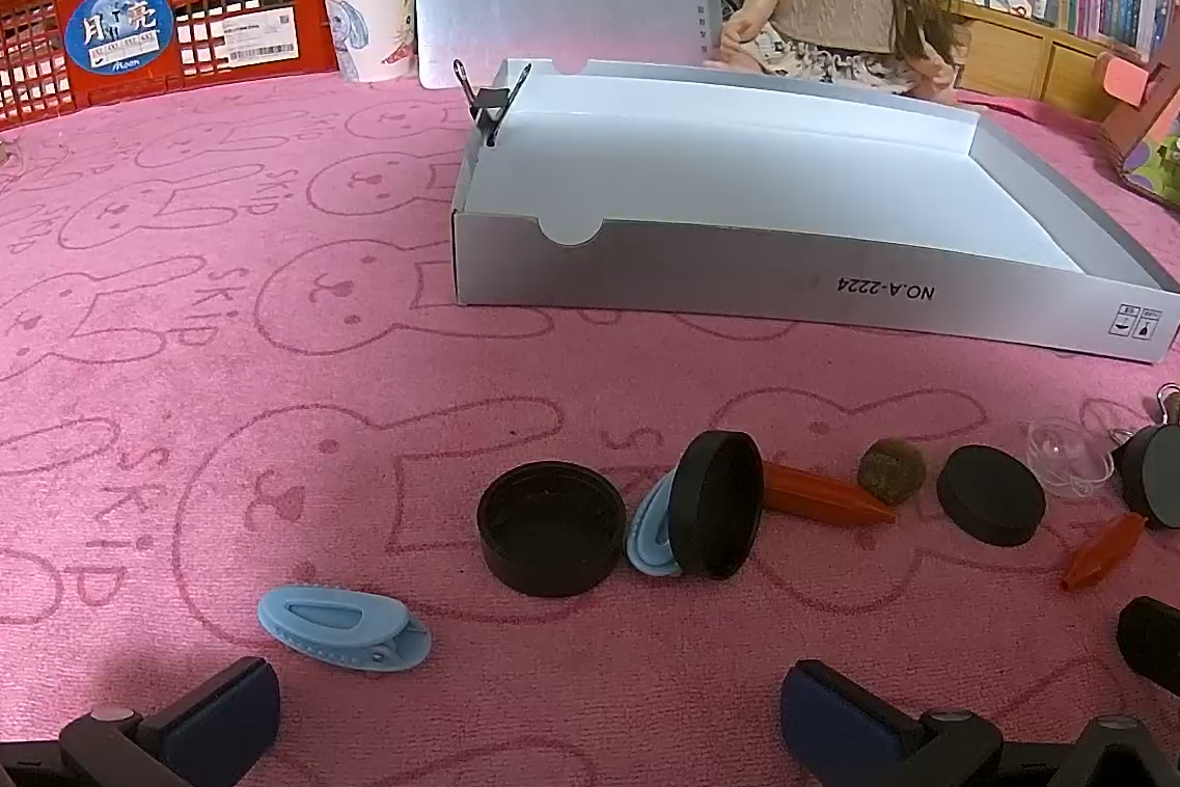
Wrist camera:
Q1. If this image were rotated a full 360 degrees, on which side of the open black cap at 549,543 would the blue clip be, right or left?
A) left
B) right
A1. A

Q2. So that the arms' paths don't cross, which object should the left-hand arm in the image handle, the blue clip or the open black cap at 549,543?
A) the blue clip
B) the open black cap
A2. A

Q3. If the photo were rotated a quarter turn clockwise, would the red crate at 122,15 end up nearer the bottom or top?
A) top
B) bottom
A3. A

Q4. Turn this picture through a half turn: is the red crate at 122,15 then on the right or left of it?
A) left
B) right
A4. B

